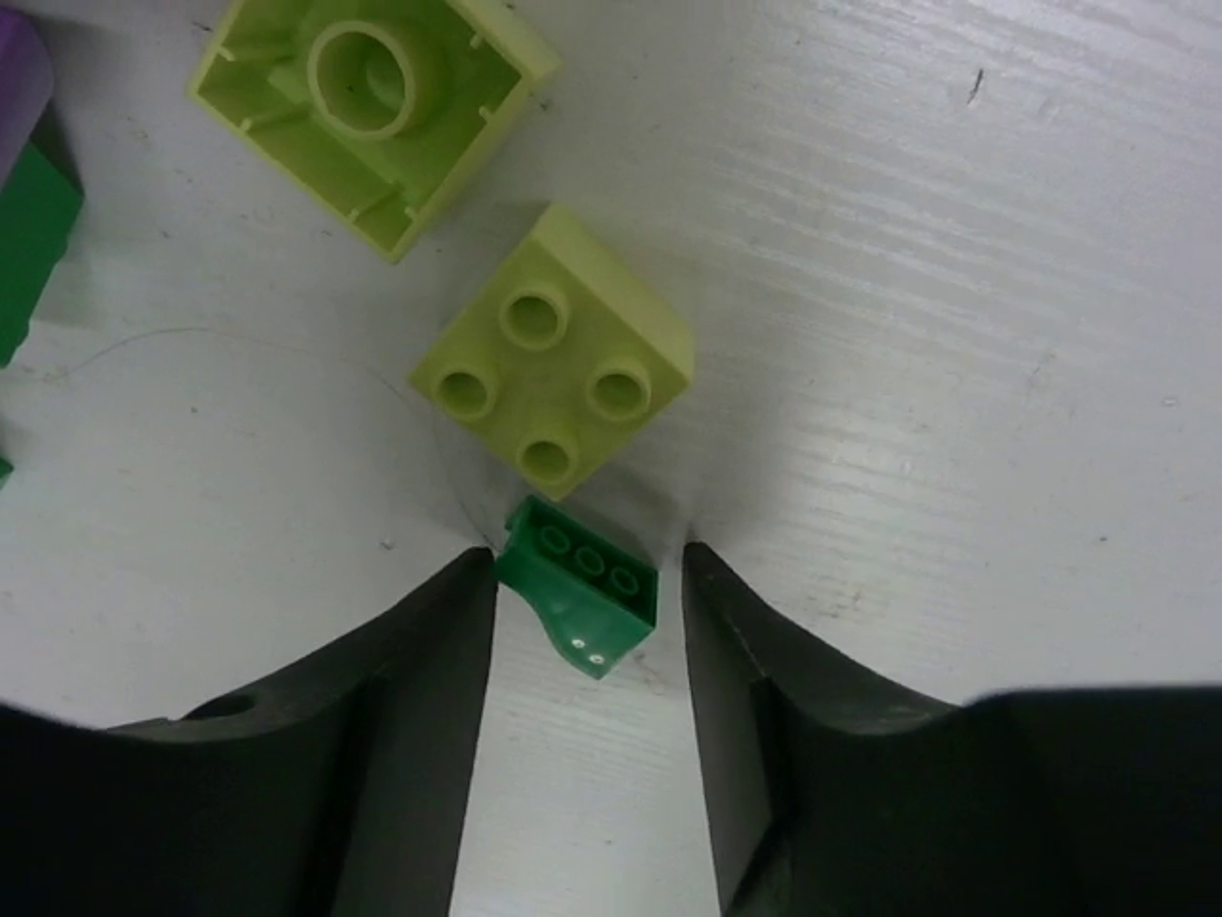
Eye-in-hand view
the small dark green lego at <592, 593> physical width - 0.02 m
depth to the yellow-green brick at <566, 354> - 0.11 m
